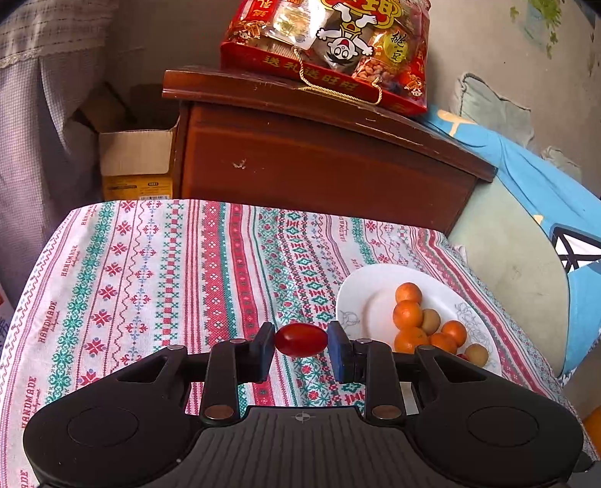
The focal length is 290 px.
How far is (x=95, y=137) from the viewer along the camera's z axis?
340mm

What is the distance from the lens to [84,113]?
31.6cm

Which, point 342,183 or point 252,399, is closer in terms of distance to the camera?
point 252,399

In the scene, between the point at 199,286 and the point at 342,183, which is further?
the point at 342,183

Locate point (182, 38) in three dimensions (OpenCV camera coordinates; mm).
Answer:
(-272, -479, 493)

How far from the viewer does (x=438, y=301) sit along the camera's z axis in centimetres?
31.2

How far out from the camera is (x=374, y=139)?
1.062ft

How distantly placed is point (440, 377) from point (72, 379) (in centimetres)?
21.6

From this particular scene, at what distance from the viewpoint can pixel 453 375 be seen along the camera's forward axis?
0.077 metres

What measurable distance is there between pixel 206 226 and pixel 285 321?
0.141m

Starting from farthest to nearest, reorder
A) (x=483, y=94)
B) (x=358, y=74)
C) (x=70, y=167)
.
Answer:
(x=483, y=94) → (x=358, y=74) → (x=70, y=167)

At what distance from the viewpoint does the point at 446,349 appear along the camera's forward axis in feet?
0.737

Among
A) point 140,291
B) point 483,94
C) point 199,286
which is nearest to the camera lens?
point 140,291

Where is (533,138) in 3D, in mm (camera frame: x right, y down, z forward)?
(822, -393, 714)

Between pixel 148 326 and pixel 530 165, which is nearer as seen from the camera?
pixel 148 326

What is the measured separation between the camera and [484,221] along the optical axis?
41.4 cm

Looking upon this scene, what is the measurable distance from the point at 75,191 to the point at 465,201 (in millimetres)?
651

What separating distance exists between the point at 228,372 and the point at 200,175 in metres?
0.270

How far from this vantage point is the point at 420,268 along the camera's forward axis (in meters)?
0.371

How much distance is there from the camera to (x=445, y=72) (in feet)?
2.114

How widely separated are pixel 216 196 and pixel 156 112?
0.443 meters

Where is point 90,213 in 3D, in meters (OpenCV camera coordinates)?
(-0.233, -0.037, 0.254)

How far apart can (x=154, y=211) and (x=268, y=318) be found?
16.9 centimetres
